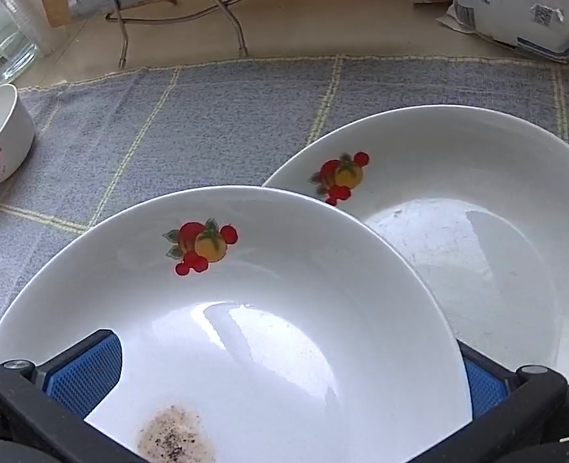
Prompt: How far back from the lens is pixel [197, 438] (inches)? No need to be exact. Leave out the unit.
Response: 6

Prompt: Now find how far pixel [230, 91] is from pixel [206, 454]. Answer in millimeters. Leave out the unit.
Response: 264

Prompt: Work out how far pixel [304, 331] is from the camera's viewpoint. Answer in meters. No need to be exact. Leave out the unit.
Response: 0.15

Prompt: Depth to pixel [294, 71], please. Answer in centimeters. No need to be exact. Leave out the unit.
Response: 32

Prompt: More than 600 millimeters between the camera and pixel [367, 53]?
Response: No.

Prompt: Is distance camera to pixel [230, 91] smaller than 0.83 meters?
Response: Yes.

